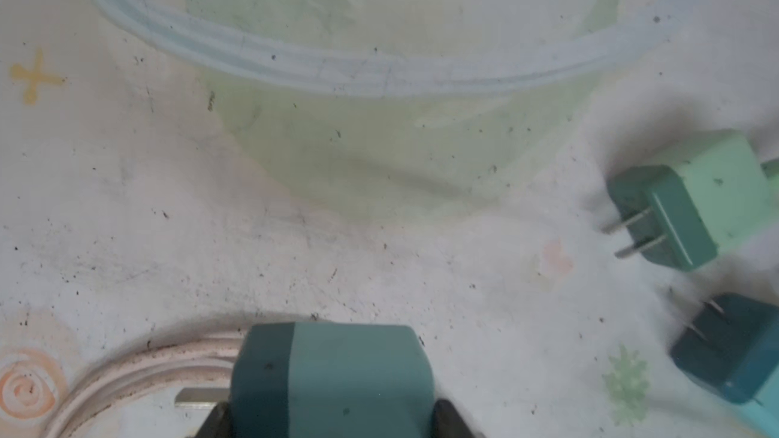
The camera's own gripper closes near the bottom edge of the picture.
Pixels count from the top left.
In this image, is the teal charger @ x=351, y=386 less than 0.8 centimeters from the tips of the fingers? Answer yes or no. no
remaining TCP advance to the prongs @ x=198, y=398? ~6.6 centimeters
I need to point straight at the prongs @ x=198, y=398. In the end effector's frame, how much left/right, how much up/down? left: 6.0 centimeters; down: 7.2 centimeters
